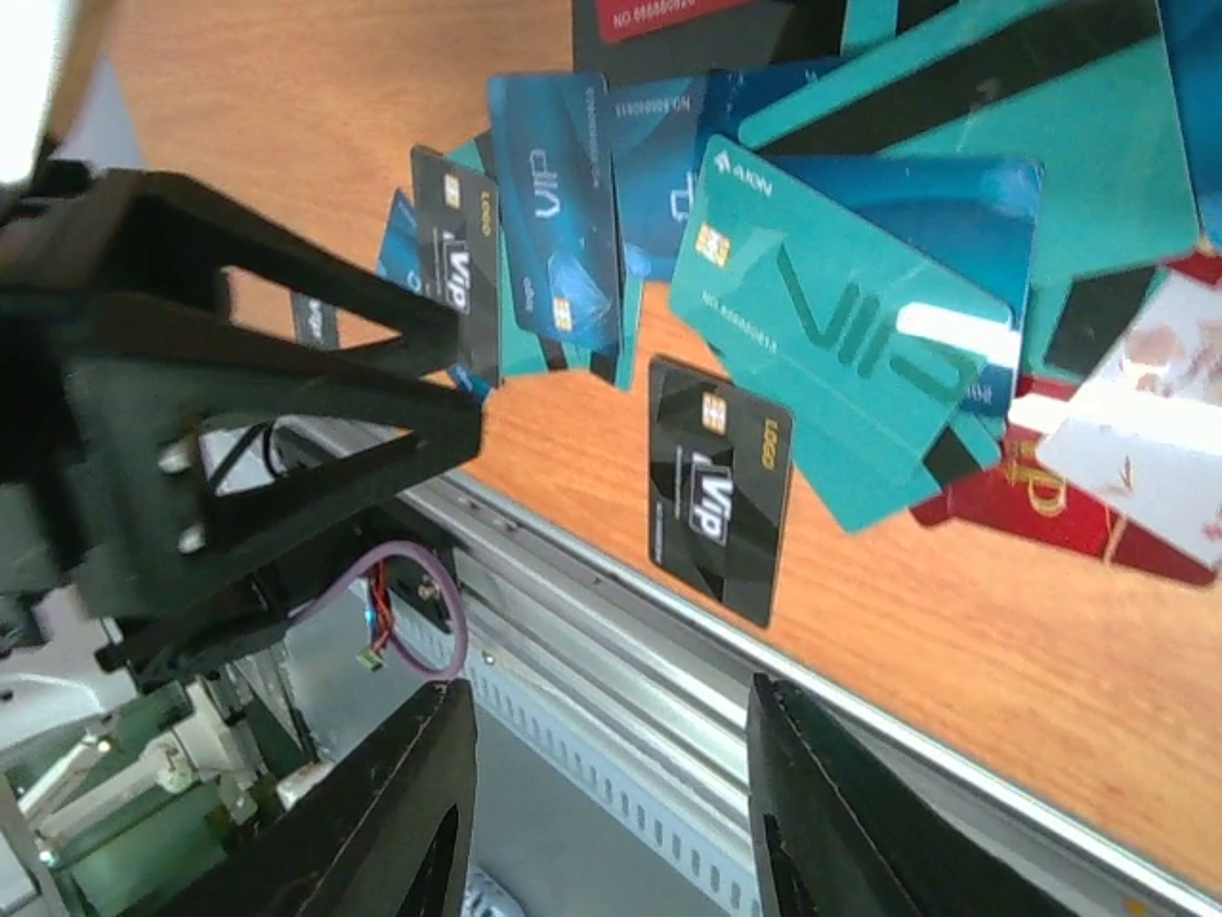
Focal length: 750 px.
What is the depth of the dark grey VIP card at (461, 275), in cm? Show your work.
Actual span: about 8.2 cm
Edges: (453, 164), (469, 368)
Span in the image = sqrt((469 - 453)^2 + (368 - 164)^2) = 205 px
Depth = focal length * actual span / span in the image = 750 * 8.2 / 205 = 30.0 cm
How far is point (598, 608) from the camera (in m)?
0.326
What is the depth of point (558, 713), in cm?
37.5
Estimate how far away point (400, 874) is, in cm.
7.0
